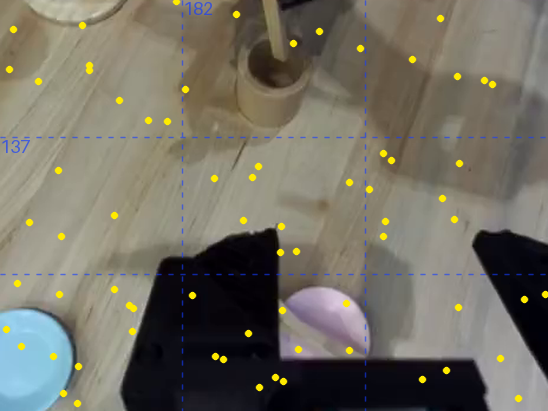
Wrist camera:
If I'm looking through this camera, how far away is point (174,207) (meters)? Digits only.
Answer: 0.358
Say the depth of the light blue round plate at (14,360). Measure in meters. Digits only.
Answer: 0.317
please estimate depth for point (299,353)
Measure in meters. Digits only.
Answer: 0.337
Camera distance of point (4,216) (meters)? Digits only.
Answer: 0.343
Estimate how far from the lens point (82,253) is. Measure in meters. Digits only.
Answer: 0.342
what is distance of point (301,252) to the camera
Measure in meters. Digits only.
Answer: 0.359
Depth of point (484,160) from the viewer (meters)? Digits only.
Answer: 0.395
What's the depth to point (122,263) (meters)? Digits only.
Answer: 0.343
